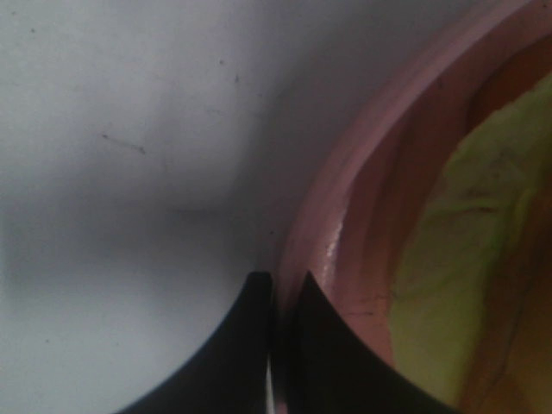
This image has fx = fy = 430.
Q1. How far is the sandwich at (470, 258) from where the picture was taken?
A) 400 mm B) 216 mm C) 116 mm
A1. C

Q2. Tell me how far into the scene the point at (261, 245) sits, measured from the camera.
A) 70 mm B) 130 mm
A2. B

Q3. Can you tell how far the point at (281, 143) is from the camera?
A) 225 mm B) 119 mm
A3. B

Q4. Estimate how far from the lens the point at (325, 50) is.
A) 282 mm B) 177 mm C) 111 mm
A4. C

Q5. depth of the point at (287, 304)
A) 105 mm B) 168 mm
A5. A

